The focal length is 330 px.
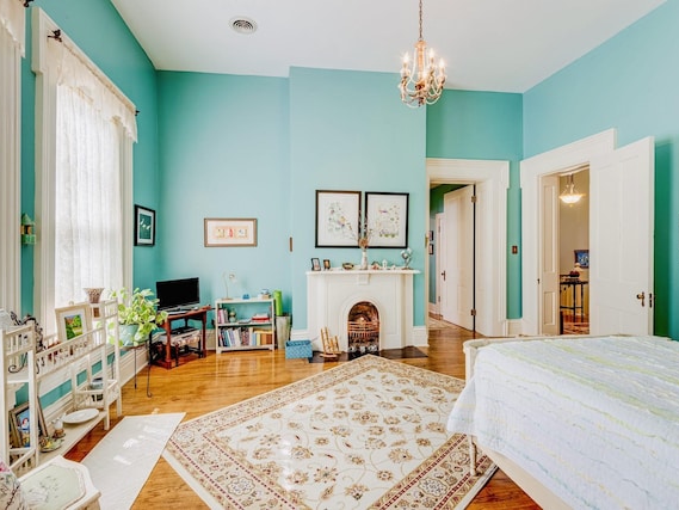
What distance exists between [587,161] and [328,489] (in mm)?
4202

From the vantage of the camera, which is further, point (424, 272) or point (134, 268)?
point (424, 272)

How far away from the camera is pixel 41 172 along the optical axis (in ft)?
6.73

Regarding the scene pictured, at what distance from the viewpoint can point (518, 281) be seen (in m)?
4.84

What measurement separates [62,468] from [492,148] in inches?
210

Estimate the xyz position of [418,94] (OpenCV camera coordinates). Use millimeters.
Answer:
(575, -1173, 2448)

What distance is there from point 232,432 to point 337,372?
53.9 inches

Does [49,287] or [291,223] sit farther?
[291,223]

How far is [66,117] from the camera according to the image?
2363 mm

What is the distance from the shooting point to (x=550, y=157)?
4.31 meters

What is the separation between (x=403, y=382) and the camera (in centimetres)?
315

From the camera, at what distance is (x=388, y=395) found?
2867 millimetres

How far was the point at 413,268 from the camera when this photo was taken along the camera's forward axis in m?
4.38

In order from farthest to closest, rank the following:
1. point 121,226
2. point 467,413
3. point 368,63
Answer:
point 368,63 > point 121,226 > point 467,413

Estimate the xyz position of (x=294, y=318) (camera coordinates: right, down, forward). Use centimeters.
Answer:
(-58, 80, 417)

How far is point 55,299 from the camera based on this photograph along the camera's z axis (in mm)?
2244

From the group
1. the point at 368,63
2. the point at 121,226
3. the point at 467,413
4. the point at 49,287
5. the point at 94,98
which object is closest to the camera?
the point at 467,413

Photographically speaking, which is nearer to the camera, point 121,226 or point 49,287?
point 49,287

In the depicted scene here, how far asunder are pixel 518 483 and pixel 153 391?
2894mm

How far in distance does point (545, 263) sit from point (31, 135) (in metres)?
5.51

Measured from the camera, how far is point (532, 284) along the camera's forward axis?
15.1 ft

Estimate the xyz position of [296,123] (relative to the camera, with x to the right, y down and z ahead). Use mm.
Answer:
(-536, -1620, 4088)

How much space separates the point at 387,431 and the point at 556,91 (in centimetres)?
450
